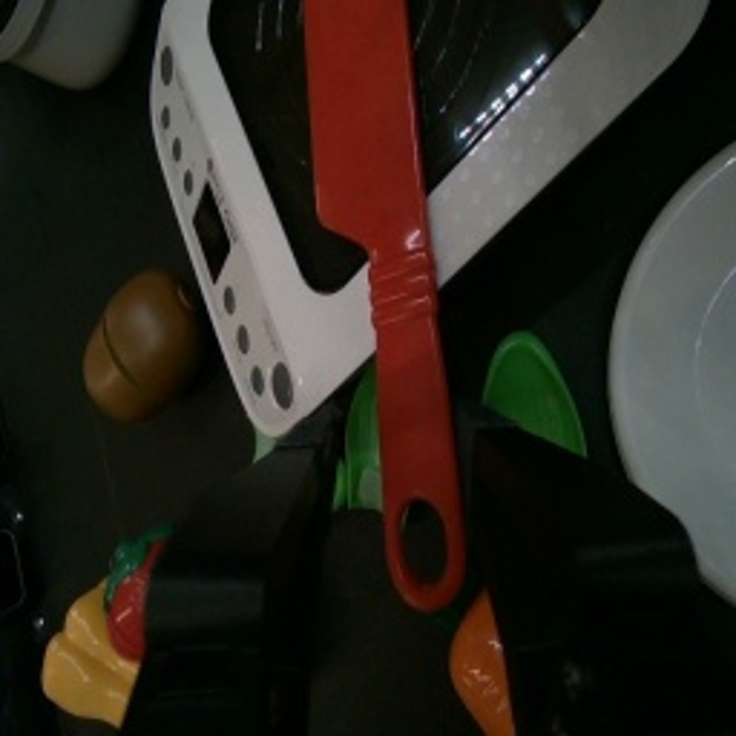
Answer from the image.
Question: Work out how far the red knife at 383,274 is from the camera's viewpoint. Roughly is fine.
Answer: 0.14m

Question: Depth to the board at 274,288, please. Roughly is fine.
Answer: 0.16m

Question: From the board at 274,288, how far is the red knife at 383,274? Roughly is fine.
Answer: 0.05m

Question: Give me the range from the camera to the spot at pixel 392,240. Roughly is fine.
Answer: 0.14m

